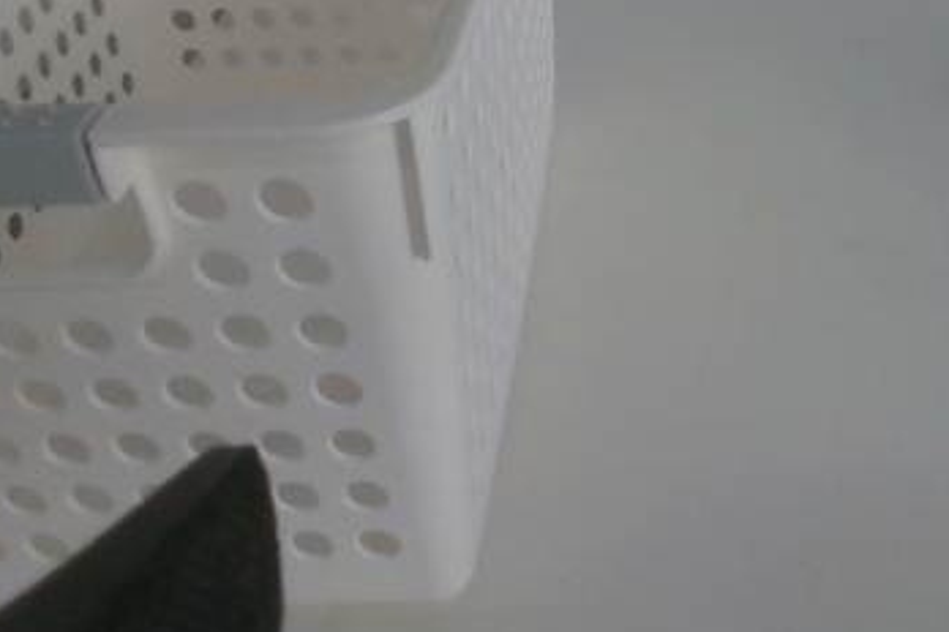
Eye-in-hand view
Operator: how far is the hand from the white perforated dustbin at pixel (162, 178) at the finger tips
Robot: 12.8 cm.
